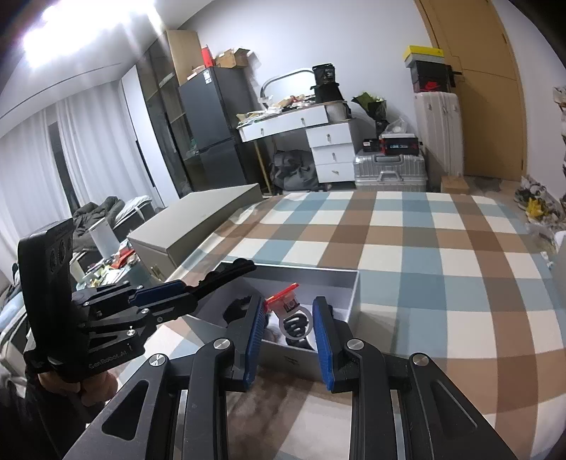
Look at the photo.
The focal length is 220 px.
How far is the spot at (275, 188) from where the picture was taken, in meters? 2.091 m
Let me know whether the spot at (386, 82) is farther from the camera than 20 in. yes
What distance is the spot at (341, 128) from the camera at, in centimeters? 139.1 cm
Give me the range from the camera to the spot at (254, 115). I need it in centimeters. 172.3 cm
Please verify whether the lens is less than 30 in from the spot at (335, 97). no
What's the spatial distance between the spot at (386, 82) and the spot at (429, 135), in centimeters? 68.9 cm
